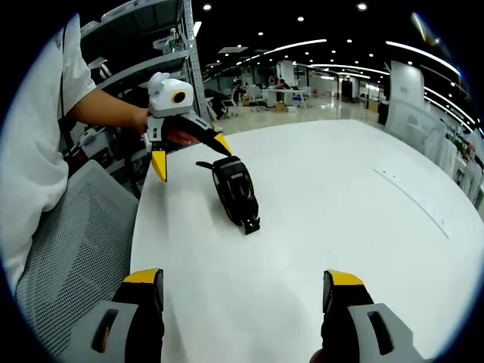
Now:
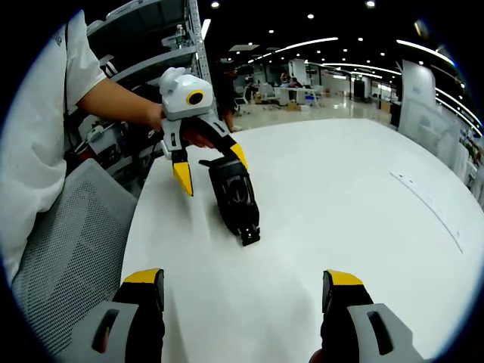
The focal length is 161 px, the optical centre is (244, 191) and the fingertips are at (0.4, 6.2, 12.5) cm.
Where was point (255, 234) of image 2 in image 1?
[255, 223]
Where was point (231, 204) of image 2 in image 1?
[236, 198]
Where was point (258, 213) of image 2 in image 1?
[257, 205]
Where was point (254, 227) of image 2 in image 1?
[254, 218]
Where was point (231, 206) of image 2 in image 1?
[235, 199]
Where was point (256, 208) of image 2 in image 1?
[256, 201]
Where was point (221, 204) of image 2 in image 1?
[224, 199]
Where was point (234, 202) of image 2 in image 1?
[238, 195]
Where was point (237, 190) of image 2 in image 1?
[240, 186]
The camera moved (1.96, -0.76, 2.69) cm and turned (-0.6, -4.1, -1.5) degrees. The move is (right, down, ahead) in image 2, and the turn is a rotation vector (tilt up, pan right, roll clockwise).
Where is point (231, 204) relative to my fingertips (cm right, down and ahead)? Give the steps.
Match in image 1: (236, 198)
Lens distortion: small
Corrected for the turn = (236, 198) rotated by (0.6, 4.1, 1.5) degrees = (247, 196)
Disparity in x = 247 - 231 = 16 px
Pixels from centre = 247 - 244 = 3 px
Depth = (focal length · move right - pixels from centre · move ahead) / disparity = (161 · 1.96 - 3 · 2.69) / 16 = (315.56 - 8.07) / 16 = 307.49 / 16 = 19.2 cm
Right of the camera = (x - centre x) · depth / focal length = (231 - 244) · 19.2 / 161 = -1.6 cm
Down from the camera = (y - centre y) · depth / focal length = (204 - 191) · 19.2 / 161 = 1.6 cm
Offset = (right, down, depth) - fingertips = (-1.6, 1.6, 19.2) - (0.4, 6.2, 12.5) = (-2.0, -4.6, 6.7) cm
Would closing now pinch that exact spot? no
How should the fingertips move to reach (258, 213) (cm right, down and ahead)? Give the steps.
Match in image 1: (257, 205)
Lens distortion: too large to triangulate
Depth by eye ≈ 20.6 cm
Right of the camera = (x - centre x) · depth / focal length = (258 - 244) · 20.6 / 161 = 1.8 cm
Down from the camera = (y - centre y) · depth / focal length = (213 - 191) · 20.6 / 161 = 2.8 cm
Offset = (right, down, depth) - fingertips = (1.8, 2.8, 20.6) - (0.4, 6.2, 12.5) = (1.4, -3.4, 8.1) cm
Would closing now pinch that exact spot? no
